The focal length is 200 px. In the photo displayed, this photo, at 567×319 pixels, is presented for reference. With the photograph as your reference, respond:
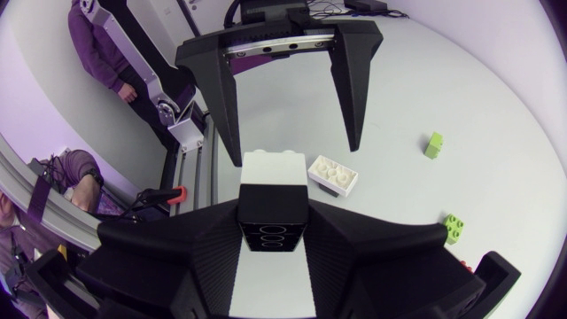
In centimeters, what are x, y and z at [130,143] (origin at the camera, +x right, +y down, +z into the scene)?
(-105.6, -3.8, 119.2)

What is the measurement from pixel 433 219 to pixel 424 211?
0.77 inches

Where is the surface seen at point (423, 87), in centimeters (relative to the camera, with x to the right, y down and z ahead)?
(34.5, -14.5, 36.2)

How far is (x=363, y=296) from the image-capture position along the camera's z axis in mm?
31

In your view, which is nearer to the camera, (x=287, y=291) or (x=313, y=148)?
(x=287, y=291)

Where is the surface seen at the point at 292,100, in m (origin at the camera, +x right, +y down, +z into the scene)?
(0.038, -0.111, 0.450)

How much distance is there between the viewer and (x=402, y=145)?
297mm

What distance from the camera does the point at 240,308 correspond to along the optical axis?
0.694ft

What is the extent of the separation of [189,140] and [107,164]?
1023 mm

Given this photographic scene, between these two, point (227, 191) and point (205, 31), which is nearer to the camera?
point (227, 191)

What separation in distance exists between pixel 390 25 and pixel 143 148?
1.73 m

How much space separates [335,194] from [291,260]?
0.369ft

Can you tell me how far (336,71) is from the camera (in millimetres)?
140

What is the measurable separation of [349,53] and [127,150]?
1519 mm

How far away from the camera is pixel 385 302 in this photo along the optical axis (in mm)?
26

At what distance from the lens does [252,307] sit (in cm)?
21.1

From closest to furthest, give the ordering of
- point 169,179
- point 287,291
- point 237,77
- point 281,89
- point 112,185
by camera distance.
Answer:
point 287,291, point 281,89, point 237,77, point 112,185, point 169,179

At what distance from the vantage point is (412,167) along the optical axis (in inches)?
10.59

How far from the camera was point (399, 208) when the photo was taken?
0.24 metres

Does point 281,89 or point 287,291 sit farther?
point 281,89

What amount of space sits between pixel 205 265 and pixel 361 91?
0.12 metres

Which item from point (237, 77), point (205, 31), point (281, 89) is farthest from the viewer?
point (205, 31)

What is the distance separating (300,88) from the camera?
1.552 feet
